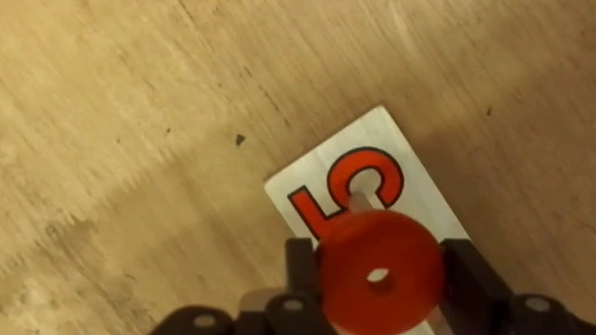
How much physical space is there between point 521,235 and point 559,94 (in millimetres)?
55

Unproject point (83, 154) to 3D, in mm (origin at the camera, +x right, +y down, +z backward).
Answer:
(-84, -5, -230)

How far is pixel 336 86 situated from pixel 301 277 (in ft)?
0.34

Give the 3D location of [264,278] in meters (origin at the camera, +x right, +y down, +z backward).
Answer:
(-0.014, 0.045, -0.238)

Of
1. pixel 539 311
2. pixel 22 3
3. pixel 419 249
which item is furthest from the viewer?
pixel 22 3

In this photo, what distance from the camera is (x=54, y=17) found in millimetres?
222

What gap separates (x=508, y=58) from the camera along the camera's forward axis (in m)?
0.23

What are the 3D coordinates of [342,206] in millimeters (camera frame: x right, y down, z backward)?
(17, 15, -231)

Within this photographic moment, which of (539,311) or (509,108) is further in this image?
(509,108)

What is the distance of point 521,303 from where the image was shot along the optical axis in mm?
127

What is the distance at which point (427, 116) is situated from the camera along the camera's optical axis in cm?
22.9

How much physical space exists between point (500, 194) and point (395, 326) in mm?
94

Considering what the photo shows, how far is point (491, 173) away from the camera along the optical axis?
23.2 centimetres

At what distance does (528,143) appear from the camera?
231 mm

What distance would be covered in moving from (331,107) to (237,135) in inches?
1.48

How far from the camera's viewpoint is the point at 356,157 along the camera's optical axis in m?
0.23

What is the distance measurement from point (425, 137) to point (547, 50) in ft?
0.18

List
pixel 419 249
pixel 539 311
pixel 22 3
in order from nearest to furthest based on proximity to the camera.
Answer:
pixel 539 311 < pixel 419 249 < pixel 22 3

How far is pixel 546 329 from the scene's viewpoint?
4.57 inches

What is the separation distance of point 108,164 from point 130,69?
3.8cm

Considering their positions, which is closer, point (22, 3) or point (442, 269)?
point (442, 269)

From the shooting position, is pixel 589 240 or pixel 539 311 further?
pixel 589 240

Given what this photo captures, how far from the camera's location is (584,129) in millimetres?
230
